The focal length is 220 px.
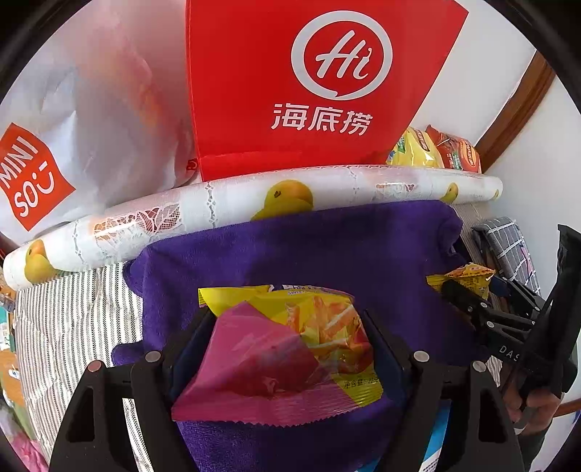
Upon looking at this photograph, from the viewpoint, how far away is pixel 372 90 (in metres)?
0.144

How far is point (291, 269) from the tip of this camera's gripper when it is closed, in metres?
0.063

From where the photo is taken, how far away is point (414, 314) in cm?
19.2

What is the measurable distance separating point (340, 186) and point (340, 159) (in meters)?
0.058

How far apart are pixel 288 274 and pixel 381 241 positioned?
0.348 ft

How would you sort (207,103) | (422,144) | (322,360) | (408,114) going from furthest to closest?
(422,144)
(408,114)
(207,103)
(322,360)

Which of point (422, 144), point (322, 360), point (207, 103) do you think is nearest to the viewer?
point (322, 360)

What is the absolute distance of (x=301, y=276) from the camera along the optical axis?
0.190 m

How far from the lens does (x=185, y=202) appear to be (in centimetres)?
14.7

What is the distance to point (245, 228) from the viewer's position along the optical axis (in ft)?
0.558

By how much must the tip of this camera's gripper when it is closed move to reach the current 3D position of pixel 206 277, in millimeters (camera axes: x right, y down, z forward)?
(-60, -16, 31)

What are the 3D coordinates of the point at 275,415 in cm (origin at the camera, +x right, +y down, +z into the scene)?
(-0.4, 6.3, 7.0)

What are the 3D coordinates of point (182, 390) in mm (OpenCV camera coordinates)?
(-38, 50, 63)

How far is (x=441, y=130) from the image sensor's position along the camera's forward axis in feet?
1.140

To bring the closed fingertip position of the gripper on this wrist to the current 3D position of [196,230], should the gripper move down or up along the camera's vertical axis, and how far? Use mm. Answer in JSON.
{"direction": "up", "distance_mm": 51}

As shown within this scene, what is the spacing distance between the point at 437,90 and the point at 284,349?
46.0 cm

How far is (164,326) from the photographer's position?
4.98 inches

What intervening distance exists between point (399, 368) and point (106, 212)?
207mm

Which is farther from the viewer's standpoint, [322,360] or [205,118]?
[205,118]

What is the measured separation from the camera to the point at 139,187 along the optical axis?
0.516ft

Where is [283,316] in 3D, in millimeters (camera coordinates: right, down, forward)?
(-1, 26, 90)

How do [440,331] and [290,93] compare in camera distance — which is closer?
[290,93]

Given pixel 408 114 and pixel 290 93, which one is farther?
pixel 408 114

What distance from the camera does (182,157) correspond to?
19.8cm

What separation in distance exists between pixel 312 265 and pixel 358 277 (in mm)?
46

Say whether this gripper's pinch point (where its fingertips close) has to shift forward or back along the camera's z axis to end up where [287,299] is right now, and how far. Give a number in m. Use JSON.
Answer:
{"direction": "back", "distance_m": 0.035}

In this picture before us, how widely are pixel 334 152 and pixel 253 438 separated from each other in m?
0.260
